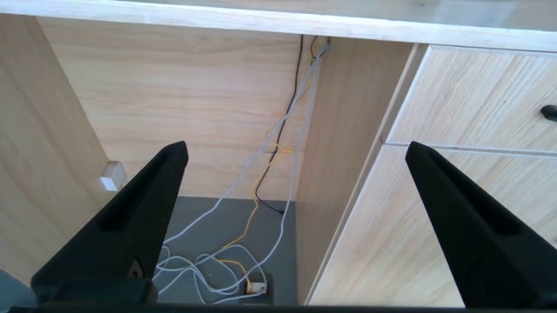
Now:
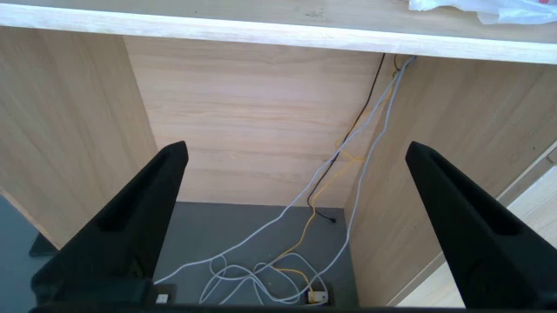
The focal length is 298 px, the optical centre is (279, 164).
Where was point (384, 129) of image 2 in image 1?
[312, 120]
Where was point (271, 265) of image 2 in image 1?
[214, 256]
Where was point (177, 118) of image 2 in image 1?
[112, 109]
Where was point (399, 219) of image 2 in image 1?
[316, 208]
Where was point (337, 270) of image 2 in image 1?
[279, 262]
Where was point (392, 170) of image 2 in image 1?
[315, 160]
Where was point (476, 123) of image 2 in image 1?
[352, 106]
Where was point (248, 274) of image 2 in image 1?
[189, 265]
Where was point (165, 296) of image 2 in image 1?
hidden
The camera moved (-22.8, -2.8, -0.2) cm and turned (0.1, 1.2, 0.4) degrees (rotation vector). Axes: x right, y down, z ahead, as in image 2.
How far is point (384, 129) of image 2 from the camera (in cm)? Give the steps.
In image 1: (312, 120)
Lens distortion: small
Without the rotation = (312, 120) rotated by (-0.1, -1.2, -0.4) degrees = (305, 120)
Disparity in x = 305 - 384 = -79 px
Pixels from centre = 305 - 279 = 26 px
Depth = (focal length × move right - pixels from centre × move ahead) / disparity = (298 × (-22.8) - 26 × (-0.2)) / (-79) = (-6794.4 - (-5.2)) / (-79) = -6789.2 / (-79) = 85.9 cm
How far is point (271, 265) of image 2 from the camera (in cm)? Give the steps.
In image 1: (214, 256)
Lens distortion: small
Without the rotation = (214, 256) rotated by (-0.1, -1.2, -0.4) degrees = (208, 257)
Disparity in x = 208 - 271 = -63 px
Pixels from centre = 208 - 279 = -71 px
Depth = (focal length × move right - pixels from centre × move ahead) / disparity = (298 × (-22.8) - (-71) × (-0.2)) / (-63) = (-6794.4 - 14.2) / (-63) = -6808.6 / (-63) = 108.1 cm
